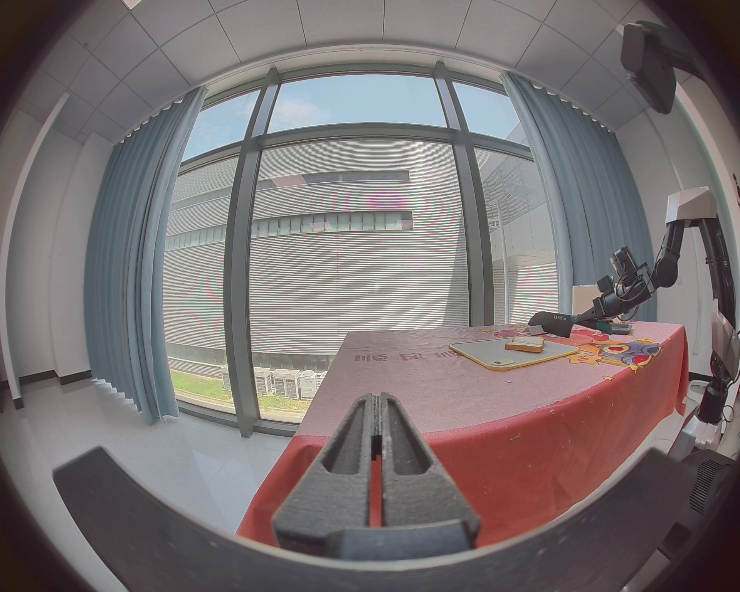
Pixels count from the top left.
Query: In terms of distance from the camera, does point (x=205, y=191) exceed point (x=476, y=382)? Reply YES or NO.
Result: YES.
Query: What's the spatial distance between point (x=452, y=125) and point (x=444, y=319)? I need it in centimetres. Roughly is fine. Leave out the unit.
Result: 137
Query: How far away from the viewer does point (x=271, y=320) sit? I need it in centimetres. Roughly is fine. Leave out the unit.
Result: 117
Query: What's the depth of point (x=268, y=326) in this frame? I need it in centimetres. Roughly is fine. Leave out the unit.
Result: 118
